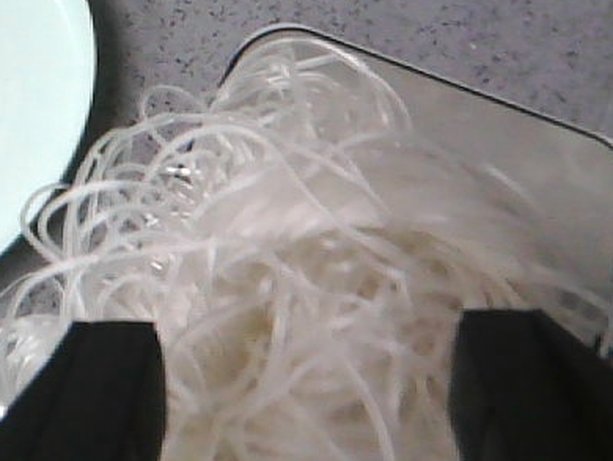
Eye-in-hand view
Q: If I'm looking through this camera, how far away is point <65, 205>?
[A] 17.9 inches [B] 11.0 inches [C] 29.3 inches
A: B
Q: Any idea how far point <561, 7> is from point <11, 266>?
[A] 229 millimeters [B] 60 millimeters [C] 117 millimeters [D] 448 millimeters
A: A
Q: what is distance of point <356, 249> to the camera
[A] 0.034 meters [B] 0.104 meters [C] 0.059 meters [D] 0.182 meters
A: D
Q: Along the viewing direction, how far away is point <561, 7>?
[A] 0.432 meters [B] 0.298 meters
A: B
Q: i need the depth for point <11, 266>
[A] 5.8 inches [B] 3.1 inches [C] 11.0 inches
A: C
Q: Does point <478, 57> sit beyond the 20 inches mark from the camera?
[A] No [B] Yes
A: A
